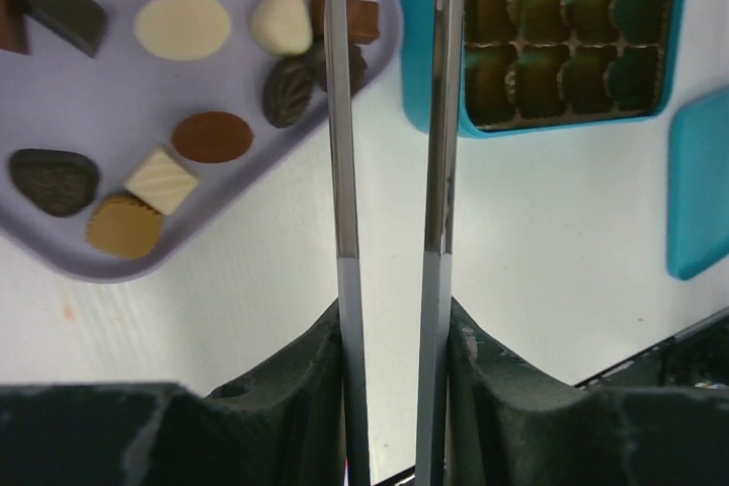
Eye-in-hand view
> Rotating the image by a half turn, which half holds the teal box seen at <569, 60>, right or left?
left
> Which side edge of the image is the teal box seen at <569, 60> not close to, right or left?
left
